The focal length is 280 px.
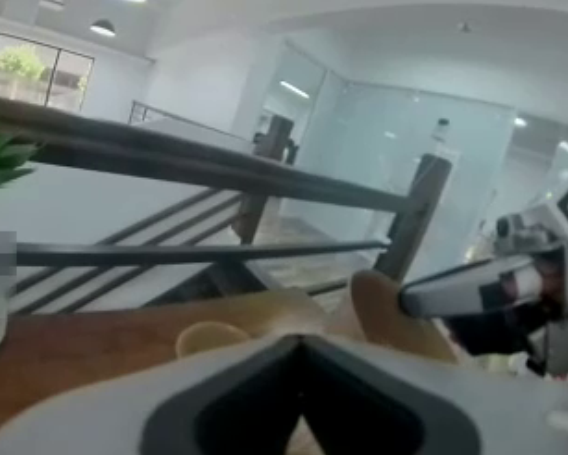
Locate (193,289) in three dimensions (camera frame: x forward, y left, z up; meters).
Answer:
(2.189, 0.724, -0.504)

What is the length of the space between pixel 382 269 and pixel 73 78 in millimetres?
7025

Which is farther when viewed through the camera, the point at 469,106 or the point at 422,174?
the point at 469,106

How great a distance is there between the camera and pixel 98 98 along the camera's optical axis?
520.3cm

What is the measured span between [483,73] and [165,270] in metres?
3.890

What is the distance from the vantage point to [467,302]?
18.0 centimetres

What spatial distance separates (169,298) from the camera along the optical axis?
6.814 feet

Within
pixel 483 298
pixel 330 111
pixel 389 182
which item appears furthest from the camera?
pixel 330 111

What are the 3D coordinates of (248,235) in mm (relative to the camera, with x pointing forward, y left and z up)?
(2575, 323, -79)

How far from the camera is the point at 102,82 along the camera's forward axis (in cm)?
509.1

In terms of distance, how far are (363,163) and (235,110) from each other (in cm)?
188.6

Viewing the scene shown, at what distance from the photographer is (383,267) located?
138.6cm

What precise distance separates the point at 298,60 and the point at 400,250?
3111 millimetres

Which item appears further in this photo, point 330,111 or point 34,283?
point 330,111

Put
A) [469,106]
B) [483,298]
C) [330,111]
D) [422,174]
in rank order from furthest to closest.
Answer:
[330,111]
[469,106]
[422,174]
[483,298]

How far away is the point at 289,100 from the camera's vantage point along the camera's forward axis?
3.628 meters

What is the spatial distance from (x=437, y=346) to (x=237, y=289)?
207.4 centimetres

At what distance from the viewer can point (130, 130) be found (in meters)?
0.400

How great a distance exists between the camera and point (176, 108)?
4.256 meters

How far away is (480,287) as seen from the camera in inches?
6.92

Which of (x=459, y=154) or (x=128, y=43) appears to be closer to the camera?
(x=459, y=154)

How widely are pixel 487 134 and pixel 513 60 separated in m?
0.926

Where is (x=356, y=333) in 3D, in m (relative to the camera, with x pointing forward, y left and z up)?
(0.140, -0.037, -0.056)
